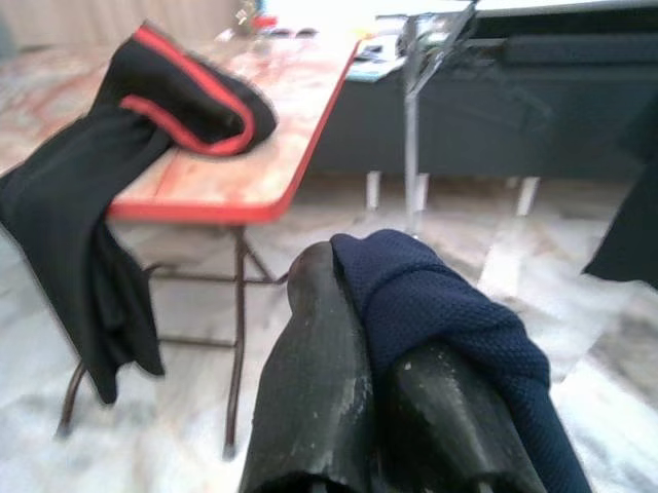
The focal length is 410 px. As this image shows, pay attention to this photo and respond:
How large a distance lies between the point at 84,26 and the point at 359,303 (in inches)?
58.65

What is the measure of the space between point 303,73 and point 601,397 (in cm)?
97.5

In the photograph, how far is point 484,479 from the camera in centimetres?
5.7

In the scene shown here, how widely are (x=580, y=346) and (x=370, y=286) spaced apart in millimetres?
1222

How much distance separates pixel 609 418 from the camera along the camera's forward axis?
3.015 ft

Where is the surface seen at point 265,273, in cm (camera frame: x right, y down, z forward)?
(-15.9, 6.2, 103.6)

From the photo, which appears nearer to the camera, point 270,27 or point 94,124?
point 94,124

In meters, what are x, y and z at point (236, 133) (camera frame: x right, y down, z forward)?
(-0.095, -0.119, 0.423)

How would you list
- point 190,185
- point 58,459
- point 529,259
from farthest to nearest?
point 529,259, point 58,459, point 190,185

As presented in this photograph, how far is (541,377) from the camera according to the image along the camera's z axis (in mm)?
61

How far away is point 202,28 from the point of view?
1.31 metres

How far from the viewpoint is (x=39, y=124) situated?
55.0 centimetres

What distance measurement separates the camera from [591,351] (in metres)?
1.06

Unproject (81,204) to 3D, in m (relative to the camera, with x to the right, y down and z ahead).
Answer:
(-0.229, -0.041, 0.379)

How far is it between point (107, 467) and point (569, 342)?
1154 millimetres

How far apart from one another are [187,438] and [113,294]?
63.0 cm

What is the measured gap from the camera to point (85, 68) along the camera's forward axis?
2.653 ft

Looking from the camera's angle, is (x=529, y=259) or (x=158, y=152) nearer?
(x=158, y=152)

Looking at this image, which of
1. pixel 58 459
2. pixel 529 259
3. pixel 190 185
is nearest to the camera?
pixel 190 185

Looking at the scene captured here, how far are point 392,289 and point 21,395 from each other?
4.291 feet

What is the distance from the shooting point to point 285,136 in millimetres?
473

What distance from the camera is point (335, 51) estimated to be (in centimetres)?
84.2

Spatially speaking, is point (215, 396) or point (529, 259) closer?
point (215, 396)
